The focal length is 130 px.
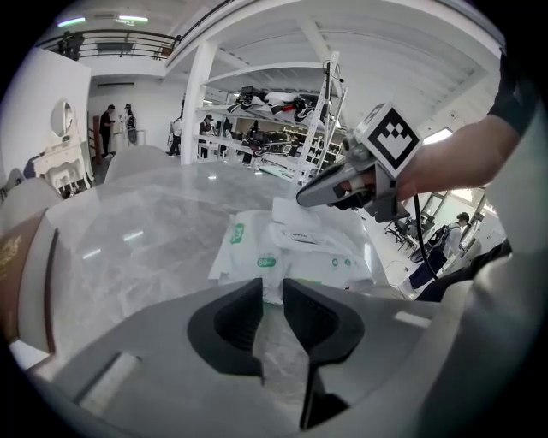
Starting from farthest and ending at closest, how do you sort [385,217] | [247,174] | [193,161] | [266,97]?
1. [193,161]
2. [266,97]
3. [247,174]
4. [385,217]

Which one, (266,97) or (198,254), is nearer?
(198,254)

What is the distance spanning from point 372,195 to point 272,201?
228 millimetres

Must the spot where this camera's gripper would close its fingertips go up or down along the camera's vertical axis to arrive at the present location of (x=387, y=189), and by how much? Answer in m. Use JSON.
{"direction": "up", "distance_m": 0.090}

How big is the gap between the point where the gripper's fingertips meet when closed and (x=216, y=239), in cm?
11.9

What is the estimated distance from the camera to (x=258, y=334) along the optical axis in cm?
9.7

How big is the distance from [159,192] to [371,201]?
41.5 centimetres

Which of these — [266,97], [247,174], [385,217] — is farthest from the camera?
[266,97]

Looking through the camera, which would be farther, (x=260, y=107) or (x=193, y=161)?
(x=193, y=161)

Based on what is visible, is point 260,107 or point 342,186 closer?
point 342,186

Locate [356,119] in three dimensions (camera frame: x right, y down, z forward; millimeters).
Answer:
(2957, -3457, 3473)

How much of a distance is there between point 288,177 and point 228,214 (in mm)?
2065

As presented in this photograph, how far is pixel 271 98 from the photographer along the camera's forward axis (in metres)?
0.92

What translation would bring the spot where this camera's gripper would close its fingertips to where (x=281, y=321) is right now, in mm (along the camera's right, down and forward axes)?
(0, 56, 3)

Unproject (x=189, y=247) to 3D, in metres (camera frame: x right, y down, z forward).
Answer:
(-0.114, 0.043, 0.156)

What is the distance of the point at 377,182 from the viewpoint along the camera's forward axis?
142mm

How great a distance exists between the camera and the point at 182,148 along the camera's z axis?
1.87 m

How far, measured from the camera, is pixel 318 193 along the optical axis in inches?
7.12

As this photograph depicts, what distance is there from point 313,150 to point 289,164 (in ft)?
18.41

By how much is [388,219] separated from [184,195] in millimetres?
393

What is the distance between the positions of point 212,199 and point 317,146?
6.51m

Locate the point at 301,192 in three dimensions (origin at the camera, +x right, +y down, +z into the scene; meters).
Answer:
(0.045, -0.037, 0.200)

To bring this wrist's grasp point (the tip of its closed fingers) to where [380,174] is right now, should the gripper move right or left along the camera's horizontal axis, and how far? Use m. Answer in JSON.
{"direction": "right", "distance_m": 0.131}

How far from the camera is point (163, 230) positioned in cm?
16.3

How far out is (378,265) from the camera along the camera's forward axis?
22.4 cm

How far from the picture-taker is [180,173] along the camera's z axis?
0.35 m

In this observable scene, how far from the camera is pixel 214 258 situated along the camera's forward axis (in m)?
0.15
